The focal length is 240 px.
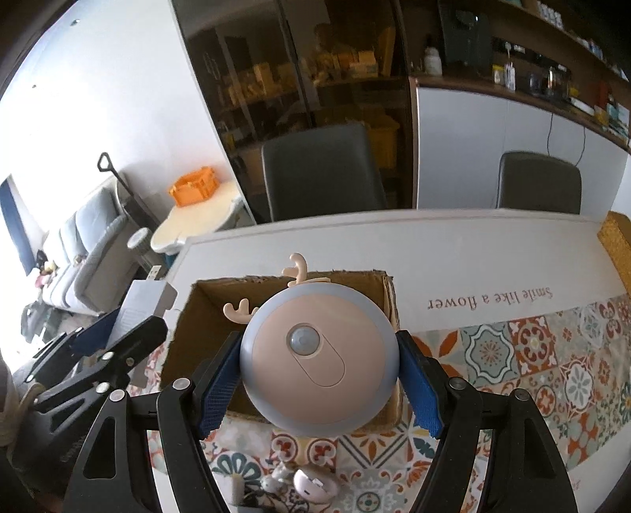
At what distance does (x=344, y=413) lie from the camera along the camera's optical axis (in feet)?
0.267

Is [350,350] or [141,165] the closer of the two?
[350,350]

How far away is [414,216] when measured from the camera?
0.506 metres

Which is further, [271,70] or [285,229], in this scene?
[271,70]

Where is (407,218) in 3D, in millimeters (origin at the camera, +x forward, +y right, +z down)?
(507, 196, -119)

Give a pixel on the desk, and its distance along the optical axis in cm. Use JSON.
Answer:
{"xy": [453, 252], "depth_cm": 42.1}

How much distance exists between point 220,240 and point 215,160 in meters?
1.081

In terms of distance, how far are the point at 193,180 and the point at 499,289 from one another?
163.9cm

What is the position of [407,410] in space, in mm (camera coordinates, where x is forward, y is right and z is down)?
(270, 117, 183)

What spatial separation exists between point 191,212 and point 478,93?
155.5cm

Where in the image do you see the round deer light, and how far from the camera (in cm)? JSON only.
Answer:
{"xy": [318, 359], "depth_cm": 8.5}

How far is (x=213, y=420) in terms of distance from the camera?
6.6 cm

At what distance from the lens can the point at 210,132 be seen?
47.79 inches

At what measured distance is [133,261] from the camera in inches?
63.71

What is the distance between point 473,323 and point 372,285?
21.7cm

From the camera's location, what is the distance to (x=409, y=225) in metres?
0.492

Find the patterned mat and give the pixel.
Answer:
(552, 355)

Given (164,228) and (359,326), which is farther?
(164,228)

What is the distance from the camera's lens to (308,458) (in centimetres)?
25.1

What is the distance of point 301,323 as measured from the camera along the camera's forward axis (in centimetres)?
9.1
